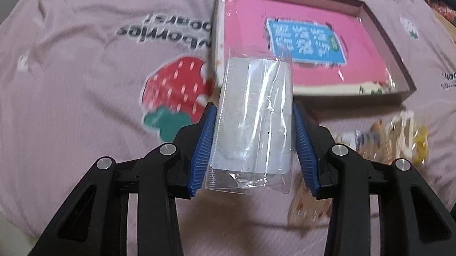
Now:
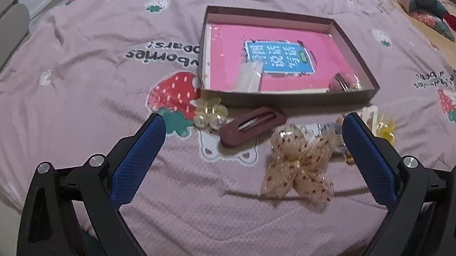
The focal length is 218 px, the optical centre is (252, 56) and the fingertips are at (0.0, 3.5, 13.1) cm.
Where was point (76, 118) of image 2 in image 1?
[54, 115]
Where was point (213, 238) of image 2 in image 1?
out of view
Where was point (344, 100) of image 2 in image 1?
[378, 101]
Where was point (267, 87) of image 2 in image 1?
[295, 80]
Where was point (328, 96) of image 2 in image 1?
[363, 98]
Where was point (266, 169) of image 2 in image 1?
[296, 193]
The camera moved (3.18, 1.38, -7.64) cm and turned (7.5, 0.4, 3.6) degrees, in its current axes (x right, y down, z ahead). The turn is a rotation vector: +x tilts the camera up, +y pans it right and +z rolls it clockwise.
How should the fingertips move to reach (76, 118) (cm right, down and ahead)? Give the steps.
Same point in image 1: (54, 115)
Lens distortion: too large to triangulate
Depth by eye ≈ 22.2 cm
Right of the camera ≈ -24.7 cm
Down from the camera ≈ 8.7 cm
From the fingertips = (right, down, depth) - fingertips = (-24.7, 8.7, 22.2) - (0.0, 3.5, 13.1) = (-24.7, 5.2, 9.1) cm
Between the fingers? no
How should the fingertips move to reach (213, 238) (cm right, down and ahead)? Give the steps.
Same point in image 1: out of view, so can't triangulate
Depth by eye ≈ 16.6 cm
Right of the camera ≈ -4.1 cm
Down from the camera ≈ 19.0 cm
From the fingertips = (right, down, depth) - fingertips = (-4.1, 19.0, 16.6) - (0.0, 3.5, 13.1) = (-4.1, 15.5, 3.5) cm
Between the fingers? no
